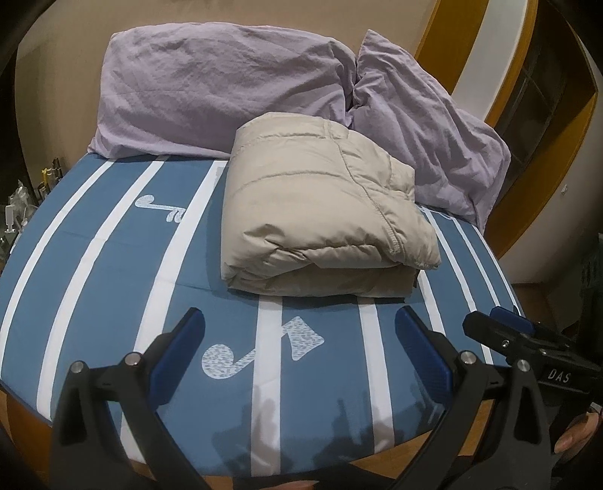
The estimated depth of pixel (280, 212) from the camera is 21.7 cm.
Pixel (378, 223) appears at a camera distance of 23.0 cm.
The distance between the lens and pixel (387, 242) is 23.5 cm.
The z-distance from the camera to pixel (205, 305) is 24.2 cm.
